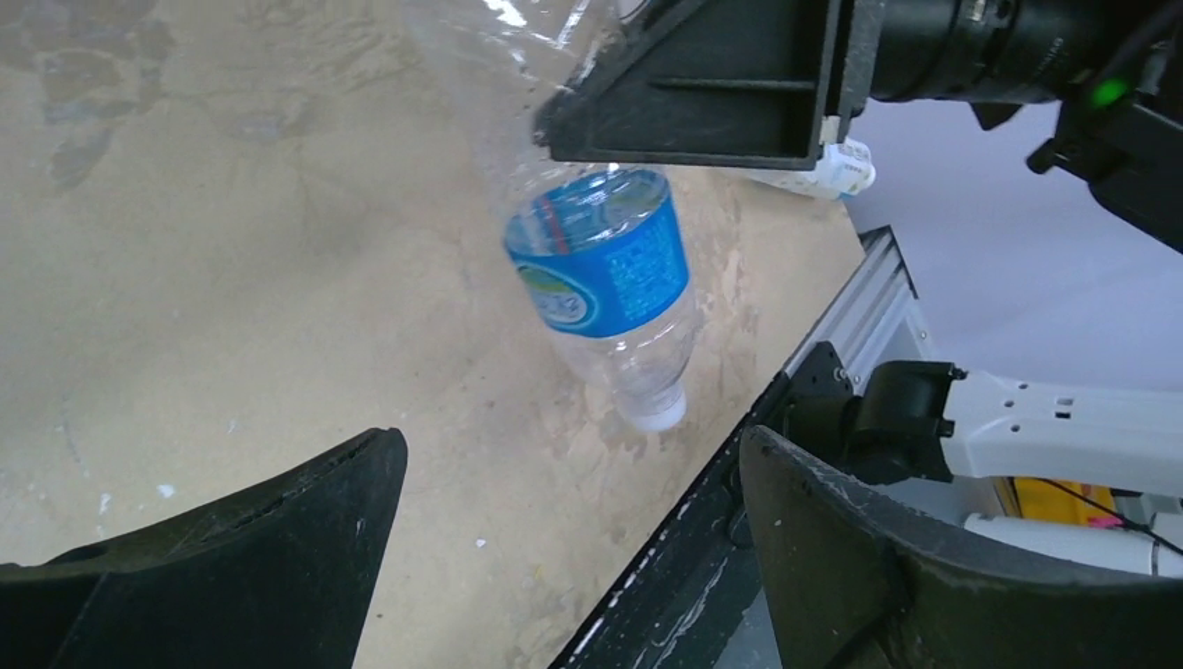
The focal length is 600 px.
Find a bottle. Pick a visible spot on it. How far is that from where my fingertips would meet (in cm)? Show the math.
Where the fingertips would meet: at (570, 438), depth ≈ 14.8 cm
Bottle: at (593, 237), depth ≈ 19.9 cm
Forward = object depth − fingertip depth = 19.9 − 14.8 = 5.1 cm
Right of the fingertips ≈ 0.5 cm
Down from the fingertips ≈ -5.8 cm
Total distance = √(forward² + right² + down²) = √(5.1² + 0.5² + (-5.8)²) = 7.7 cm
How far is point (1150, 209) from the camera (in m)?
0.214
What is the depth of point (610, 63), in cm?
17.3
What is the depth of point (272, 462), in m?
0.300
